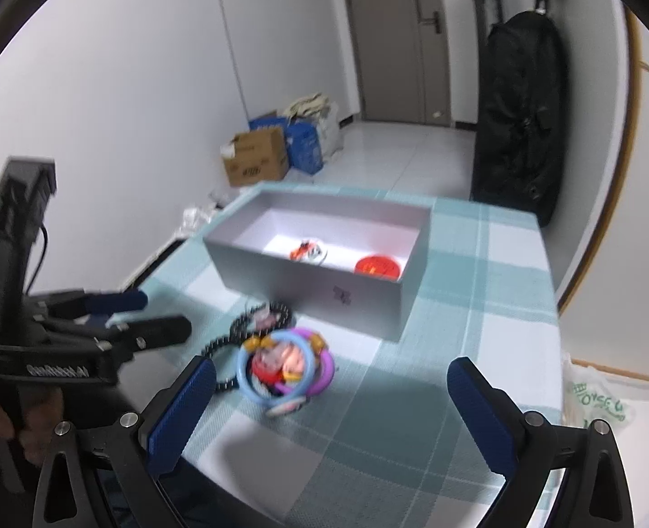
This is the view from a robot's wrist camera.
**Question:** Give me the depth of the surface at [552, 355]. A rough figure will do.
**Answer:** ~6 inches

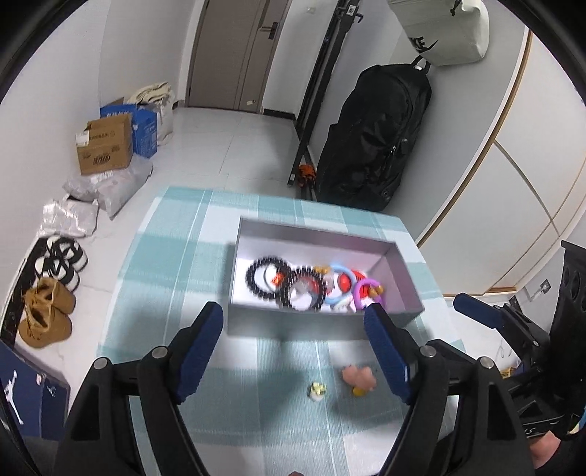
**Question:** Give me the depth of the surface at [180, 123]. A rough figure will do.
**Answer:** ~60 inches

